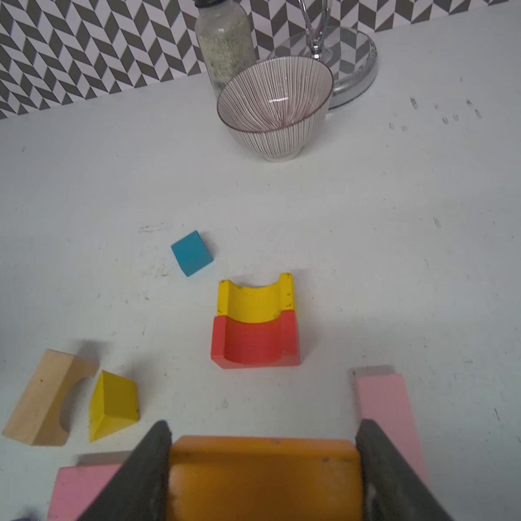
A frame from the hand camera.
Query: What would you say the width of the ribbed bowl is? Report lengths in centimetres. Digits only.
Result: 11.3
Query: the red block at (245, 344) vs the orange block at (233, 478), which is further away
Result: red block
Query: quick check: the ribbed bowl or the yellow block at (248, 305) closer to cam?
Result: yellow block
